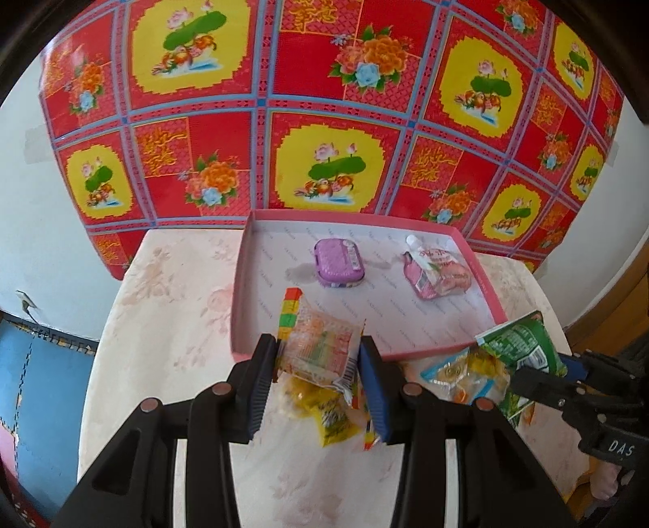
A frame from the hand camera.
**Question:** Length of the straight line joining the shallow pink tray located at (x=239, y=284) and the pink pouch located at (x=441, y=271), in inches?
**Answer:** 8.2 in

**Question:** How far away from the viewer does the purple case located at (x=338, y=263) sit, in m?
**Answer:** 0.250 m

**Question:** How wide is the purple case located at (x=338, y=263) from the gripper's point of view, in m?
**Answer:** 0.050 m

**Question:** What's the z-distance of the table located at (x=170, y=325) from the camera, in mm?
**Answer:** 200 mm

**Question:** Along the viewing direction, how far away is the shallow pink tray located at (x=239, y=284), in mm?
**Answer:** 217 mm

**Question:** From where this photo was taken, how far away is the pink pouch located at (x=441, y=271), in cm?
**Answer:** 24.6 cm

